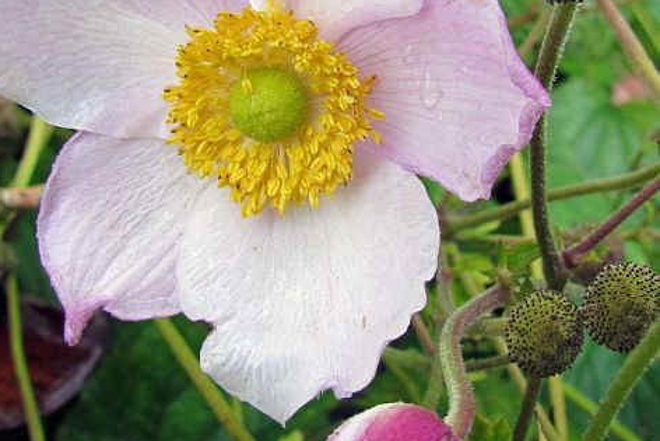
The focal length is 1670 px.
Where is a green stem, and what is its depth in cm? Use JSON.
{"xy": [539, 142], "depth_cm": 16.2}
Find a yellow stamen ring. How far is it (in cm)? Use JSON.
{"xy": [278, 114], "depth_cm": 18.8}
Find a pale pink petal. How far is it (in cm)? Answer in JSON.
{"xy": [90, 11], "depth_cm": 17.8}
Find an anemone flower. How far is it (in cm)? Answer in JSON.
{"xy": [252, 91], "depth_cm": 18.9}
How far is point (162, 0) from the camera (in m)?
0.18
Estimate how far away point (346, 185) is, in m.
0.18
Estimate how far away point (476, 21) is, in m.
0.16
